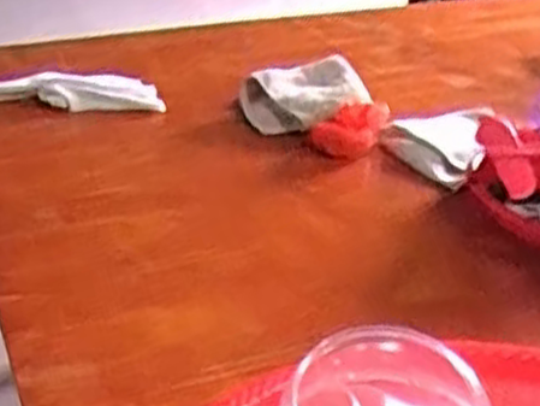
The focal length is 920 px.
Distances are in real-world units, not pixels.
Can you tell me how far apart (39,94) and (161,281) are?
18.43 inches

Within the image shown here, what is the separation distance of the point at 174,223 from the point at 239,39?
0.604 meters

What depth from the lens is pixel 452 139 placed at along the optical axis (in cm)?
107.6

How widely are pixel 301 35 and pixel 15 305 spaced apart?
0.852 metres

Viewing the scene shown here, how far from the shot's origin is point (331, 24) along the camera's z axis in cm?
154.4

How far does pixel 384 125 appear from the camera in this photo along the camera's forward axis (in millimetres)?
1068

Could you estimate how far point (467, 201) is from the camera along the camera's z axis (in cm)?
95.8

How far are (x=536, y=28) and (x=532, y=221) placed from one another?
72.6 centimetres

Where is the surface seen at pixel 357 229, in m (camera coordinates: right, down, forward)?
(0.084, 0.026, 0.934)

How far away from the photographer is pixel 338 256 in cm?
87.7

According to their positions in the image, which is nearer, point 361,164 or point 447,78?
point 361,164

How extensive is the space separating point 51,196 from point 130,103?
0.842ft

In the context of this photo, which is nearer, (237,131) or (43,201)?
(43,201)

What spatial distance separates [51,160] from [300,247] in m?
0.309

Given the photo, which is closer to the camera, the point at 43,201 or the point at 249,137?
the point at 43,201

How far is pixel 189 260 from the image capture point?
83.5cm

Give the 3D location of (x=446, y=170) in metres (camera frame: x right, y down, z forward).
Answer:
(0.184, -0.034, 1.026)

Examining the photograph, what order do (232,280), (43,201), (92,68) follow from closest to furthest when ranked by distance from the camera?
(232,280)
(43,201)
(92,68)

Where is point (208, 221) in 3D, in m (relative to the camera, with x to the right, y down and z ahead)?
(-0.061, 0.018, 0.920)

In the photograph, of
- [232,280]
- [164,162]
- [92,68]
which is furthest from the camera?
[92,68]

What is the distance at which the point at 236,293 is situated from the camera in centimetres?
80.5

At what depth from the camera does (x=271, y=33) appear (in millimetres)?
1465

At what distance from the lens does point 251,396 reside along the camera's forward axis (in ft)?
1.567
